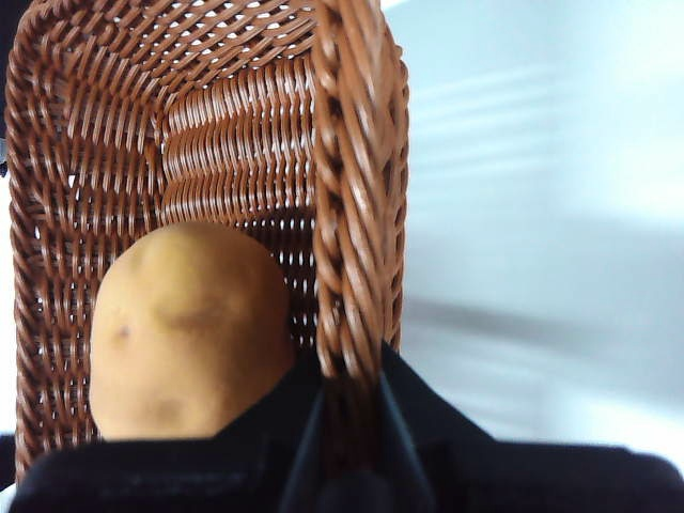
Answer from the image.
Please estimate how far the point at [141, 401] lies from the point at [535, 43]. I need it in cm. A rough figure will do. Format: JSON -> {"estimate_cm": 23}
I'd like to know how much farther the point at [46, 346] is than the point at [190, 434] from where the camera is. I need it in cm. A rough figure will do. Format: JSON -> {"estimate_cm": 7}
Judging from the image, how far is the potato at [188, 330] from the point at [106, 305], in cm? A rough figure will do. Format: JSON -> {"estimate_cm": 3}
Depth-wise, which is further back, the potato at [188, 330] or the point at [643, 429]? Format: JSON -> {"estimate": "point at [643, 429]"}
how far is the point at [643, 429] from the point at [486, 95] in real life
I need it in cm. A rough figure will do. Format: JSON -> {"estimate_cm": 17}
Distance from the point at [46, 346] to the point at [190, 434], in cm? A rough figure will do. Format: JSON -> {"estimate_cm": 11}
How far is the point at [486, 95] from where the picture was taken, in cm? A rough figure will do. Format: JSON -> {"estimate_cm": 25}
